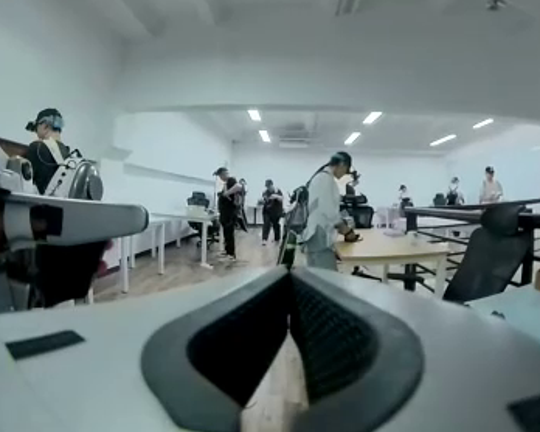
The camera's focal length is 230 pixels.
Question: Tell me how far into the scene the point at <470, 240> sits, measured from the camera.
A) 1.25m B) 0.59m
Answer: A)

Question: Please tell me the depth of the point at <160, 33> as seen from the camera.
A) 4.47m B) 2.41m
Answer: B)

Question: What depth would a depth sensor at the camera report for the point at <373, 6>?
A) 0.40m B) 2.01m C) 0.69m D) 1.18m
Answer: B)

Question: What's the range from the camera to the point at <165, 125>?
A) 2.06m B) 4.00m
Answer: B)

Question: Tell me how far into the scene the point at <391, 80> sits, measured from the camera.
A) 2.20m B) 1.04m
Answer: A)

